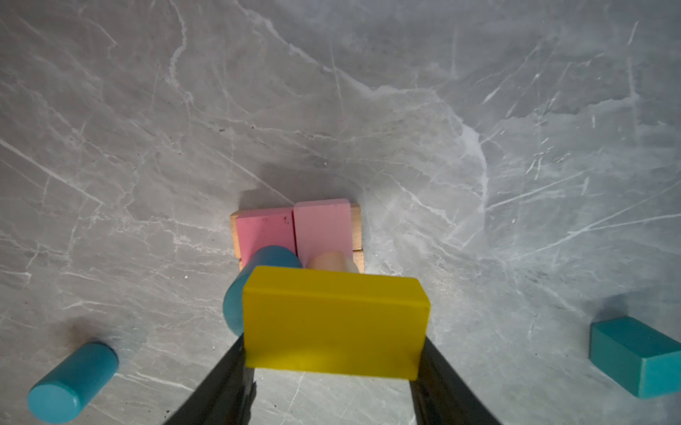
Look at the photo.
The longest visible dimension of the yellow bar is 6.0cm.
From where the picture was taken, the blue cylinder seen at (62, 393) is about 13.8cm away.
